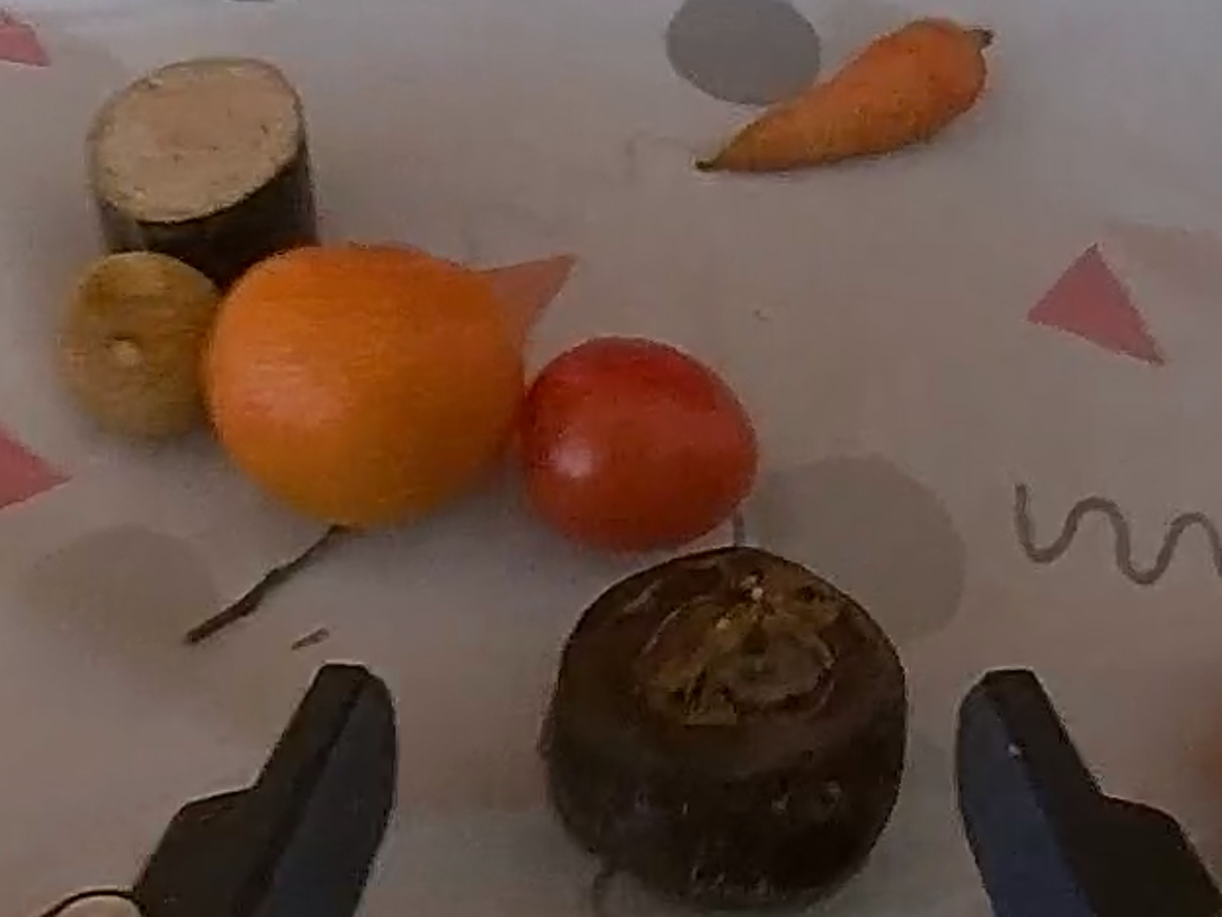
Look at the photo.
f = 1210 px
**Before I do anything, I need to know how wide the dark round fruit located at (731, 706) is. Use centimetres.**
4.1

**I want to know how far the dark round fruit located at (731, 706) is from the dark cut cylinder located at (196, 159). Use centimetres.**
10.9

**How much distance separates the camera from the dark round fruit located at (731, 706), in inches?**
5.0

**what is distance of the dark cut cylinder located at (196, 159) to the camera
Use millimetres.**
166

